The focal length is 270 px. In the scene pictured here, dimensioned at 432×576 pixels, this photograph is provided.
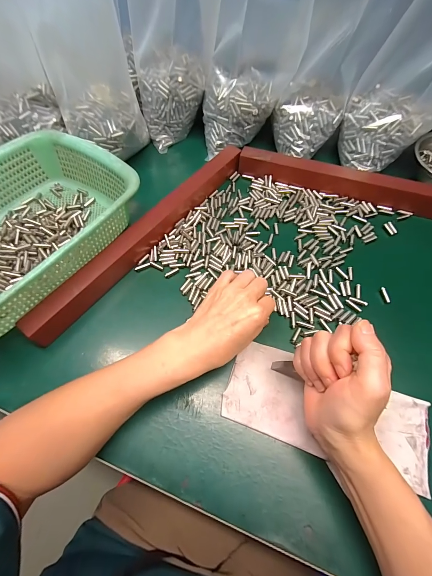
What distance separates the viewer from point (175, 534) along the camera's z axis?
0.342 meters

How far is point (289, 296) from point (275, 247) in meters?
0.079

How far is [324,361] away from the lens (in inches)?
8.98

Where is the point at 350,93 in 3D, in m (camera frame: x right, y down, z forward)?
(0.198, -0.288, 0.399)

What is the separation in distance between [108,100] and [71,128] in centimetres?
7.4

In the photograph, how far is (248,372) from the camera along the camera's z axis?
296 mm

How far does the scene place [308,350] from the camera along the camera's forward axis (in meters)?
0.245

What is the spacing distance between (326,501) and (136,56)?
0.635 m

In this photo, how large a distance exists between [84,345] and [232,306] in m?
0.193

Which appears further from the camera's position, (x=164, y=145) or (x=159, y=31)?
(x=164, y=145)

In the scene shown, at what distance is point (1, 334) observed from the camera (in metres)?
0.284

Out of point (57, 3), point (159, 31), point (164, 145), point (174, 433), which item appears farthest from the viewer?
point (164, 145)

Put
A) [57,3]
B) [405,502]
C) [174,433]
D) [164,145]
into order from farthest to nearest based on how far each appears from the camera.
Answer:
[164,145], [57,3], [174,433], [405,502]

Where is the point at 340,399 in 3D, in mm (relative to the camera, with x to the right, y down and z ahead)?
(92, 83, 205)

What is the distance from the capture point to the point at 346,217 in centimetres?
40.8

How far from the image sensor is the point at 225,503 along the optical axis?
241mm

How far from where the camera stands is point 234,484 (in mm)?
249

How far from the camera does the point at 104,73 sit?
1.227ft

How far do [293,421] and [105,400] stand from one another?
0.597 feet

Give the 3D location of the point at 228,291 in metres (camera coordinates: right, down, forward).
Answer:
(0.012, 0.003, 0.271)

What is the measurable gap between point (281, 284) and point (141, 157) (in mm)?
356

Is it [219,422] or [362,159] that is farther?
[362,159]

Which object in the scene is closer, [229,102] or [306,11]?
[306,11]
